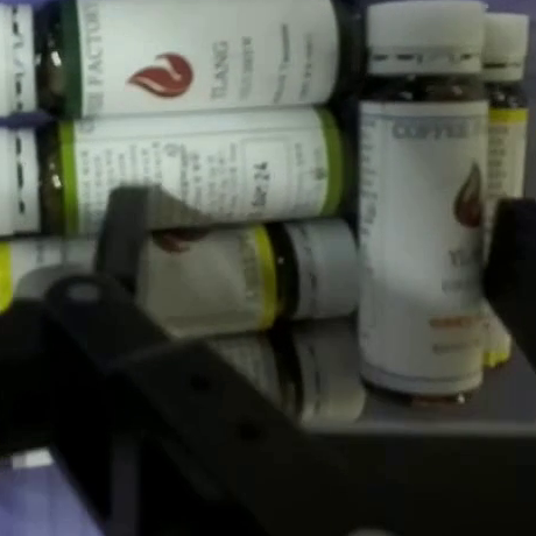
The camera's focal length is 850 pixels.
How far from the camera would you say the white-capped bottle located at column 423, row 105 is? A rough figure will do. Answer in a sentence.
In camera coordinates, the white-capped bottle located at column 423, row 105 has a depth of 16 centimetres.

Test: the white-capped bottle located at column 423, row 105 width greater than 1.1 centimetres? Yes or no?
yes

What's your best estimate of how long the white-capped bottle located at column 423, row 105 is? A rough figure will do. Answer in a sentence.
Along its longest axis, the white-capped bottle located at column 423, row 105 measures 8 centimetres.

